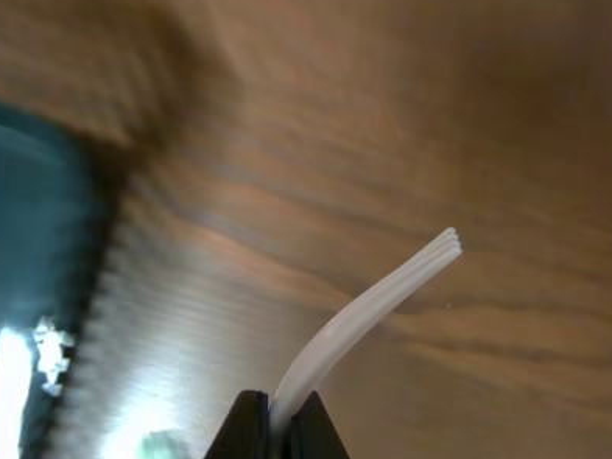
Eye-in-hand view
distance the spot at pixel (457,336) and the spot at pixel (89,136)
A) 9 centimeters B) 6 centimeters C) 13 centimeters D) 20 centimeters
D)
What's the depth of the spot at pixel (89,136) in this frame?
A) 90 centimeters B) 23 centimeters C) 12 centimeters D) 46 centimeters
B)
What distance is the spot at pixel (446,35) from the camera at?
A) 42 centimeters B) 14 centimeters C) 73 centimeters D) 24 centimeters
D)
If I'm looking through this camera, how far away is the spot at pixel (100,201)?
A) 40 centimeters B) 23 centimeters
B)
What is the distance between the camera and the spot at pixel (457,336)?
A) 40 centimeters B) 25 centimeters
B)
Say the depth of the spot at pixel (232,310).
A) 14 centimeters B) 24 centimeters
B)
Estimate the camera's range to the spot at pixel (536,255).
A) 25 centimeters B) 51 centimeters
A)
